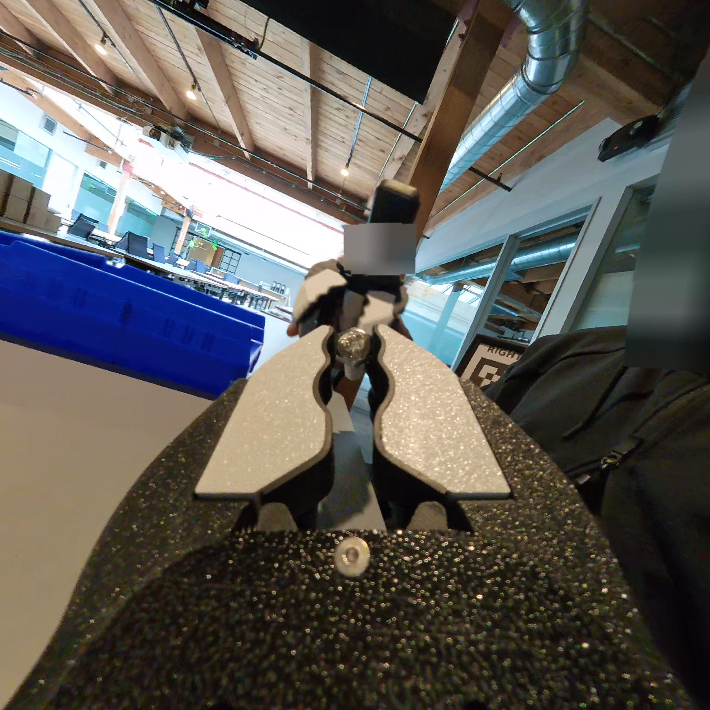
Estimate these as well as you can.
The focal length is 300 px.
true distance the dark sleeve seen at x=614, y=422 to the point at x=33, y=355 ... 55cm
the point at x=577, y=185 depth estimate ... 238cm
the point at x=198, y=422 / the point at x=577, y=185 distance ... 323cm
measured distance the point at x=155, y=45 to the point at x=203, y=17 ... 187cm
the dark sleeve seen at x=614, y=422 z distance from camera ... 25cm
